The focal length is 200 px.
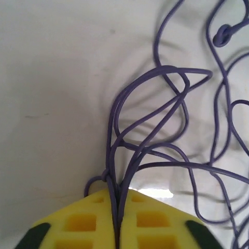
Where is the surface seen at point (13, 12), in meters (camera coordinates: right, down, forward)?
(-0.040, -0.040, 0.070)

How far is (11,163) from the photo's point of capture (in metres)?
0.079

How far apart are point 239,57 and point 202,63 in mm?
22

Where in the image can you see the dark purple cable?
[177,124]

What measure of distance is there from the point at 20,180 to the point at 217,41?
0.109 m

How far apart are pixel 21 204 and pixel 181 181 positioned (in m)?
0.078

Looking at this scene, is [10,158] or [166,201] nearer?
[10,158]

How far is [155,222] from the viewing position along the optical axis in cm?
7.3

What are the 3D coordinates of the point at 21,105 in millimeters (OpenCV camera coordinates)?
(-40, -7, 77)

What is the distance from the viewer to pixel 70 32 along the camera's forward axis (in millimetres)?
78

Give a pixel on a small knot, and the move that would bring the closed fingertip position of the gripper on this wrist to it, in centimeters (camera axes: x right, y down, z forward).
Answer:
(222, 35), offset (5.0, -7.7, 0.5)

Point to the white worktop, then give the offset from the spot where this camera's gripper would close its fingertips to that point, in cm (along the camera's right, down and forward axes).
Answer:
(26,77), offset (-3.4, -5.2, -1.8)

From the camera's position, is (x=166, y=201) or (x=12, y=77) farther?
(x=166, y=201)

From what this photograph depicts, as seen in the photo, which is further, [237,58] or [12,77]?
[237,58]

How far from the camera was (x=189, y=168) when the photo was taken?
10.6cm

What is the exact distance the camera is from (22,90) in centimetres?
7.6

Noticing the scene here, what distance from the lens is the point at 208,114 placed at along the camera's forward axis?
0.107 m

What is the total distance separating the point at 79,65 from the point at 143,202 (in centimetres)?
5.9

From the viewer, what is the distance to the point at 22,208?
0.084 m

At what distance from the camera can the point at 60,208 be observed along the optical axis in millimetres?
90
